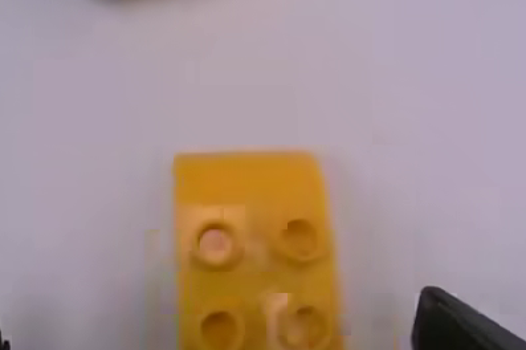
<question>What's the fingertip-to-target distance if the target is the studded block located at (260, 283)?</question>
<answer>Roughly 1.2 cm.</answer>
